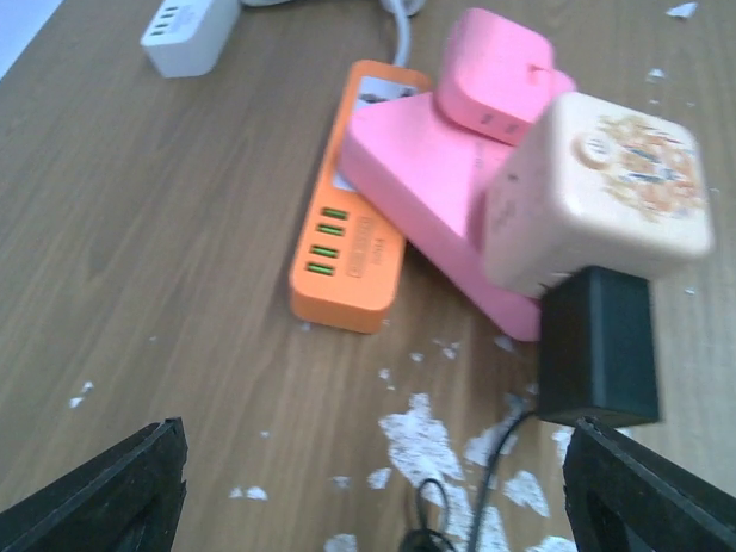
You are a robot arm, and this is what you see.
Input: Say the depth of the pink socket block at pixel x=424, y=172. No need to be exact.
Output: Somewhere near 8 inches.
Input: What's the depth to the black plug at pixel x=597, y=351? No need to be exact.
Output: That's 6 inches.
Input: Which has the larger distance to the camera, the pink plug at pixel x=496, y=73 or the spot at pixel x=65, y=181?
Output: It's the spot at pixel x=65, y=181.
Input: What's the range from the camera to the orange power strip at pixel x=348, y=247? No need to be exact.
Output: It's about 9 inches away.
Input: In this photo, does the cream patterned adapter at pixel x=597, y=187 lie less than 3 inches from the point the shot was taken from? Reply YES or NO.
Output: NO
